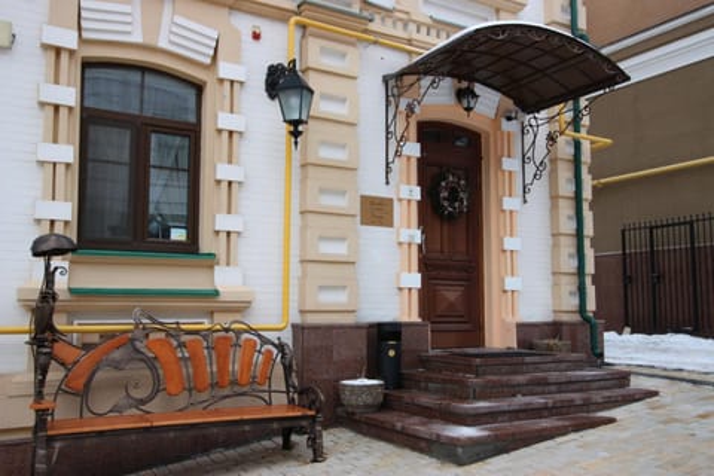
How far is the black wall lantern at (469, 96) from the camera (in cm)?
847.7
